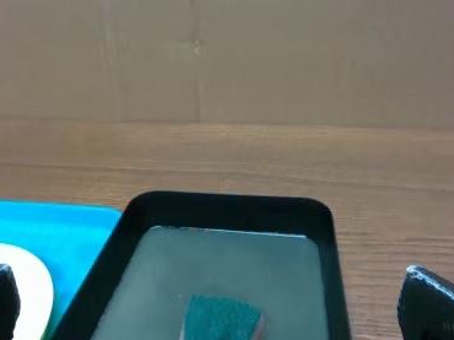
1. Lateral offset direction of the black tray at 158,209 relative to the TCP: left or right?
left
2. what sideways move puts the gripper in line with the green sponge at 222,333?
right 1.0 centimeters
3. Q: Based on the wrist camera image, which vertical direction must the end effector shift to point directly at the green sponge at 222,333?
down
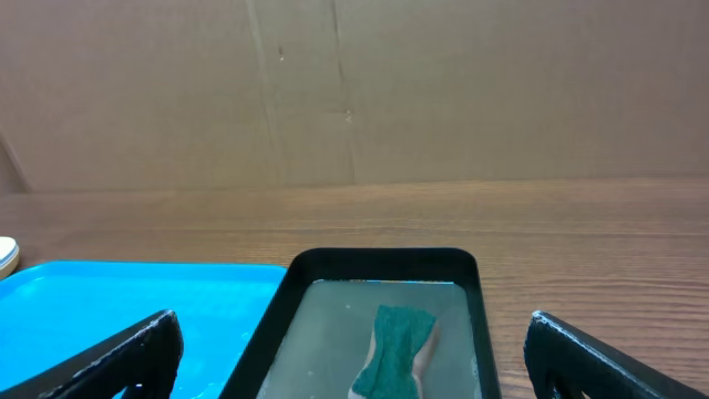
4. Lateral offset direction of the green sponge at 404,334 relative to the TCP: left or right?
right
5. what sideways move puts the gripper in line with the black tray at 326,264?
left 3.0 centimeters
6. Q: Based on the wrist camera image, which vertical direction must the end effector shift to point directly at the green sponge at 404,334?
down
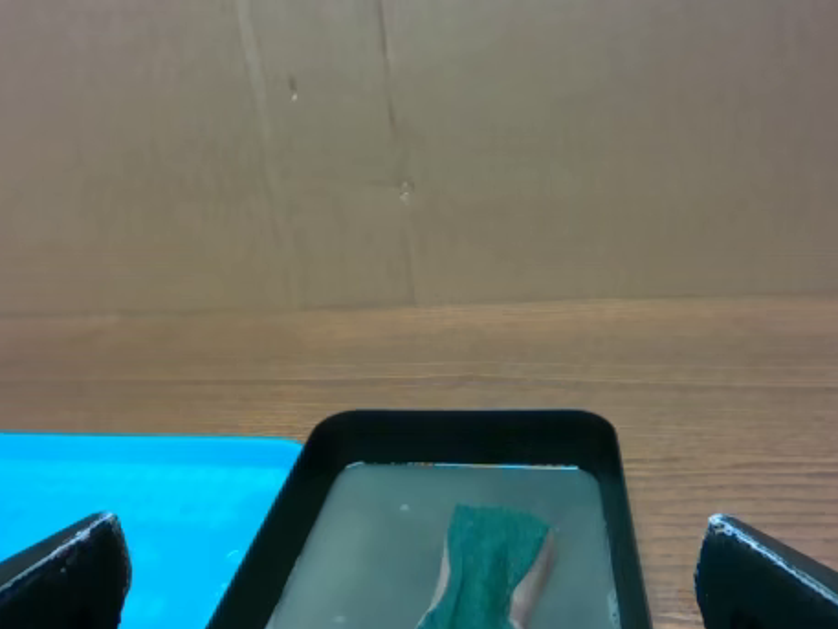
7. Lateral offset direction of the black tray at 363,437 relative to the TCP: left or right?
left
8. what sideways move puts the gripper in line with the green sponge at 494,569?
right 4.0 centimeters
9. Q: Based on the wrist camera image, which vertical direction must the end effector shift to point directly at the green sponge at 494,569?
down
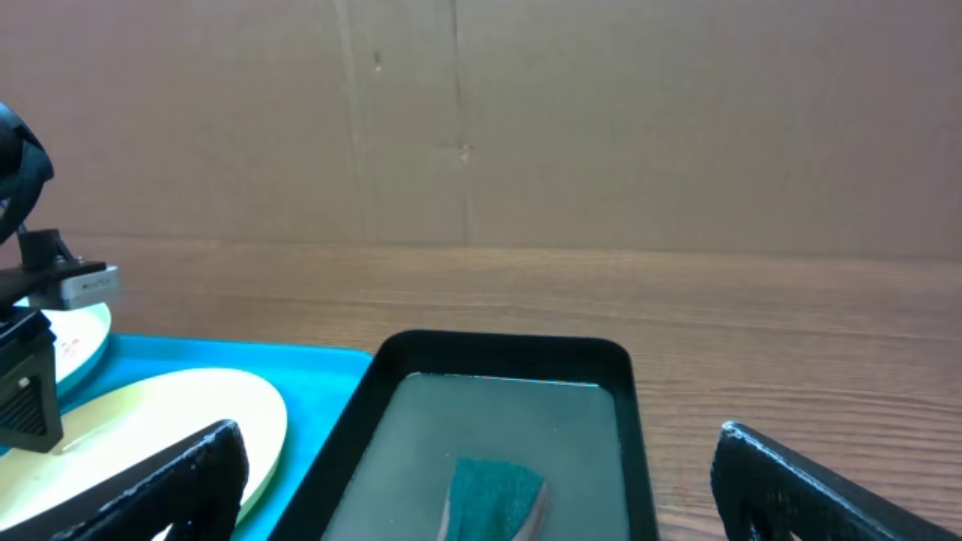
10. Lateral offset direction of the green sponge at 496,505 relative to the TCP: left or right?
right
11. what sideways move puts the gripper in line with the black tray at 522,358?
right 3.4 centimeters
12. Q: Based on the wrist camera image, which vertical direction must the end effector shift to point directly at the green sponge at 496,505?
down
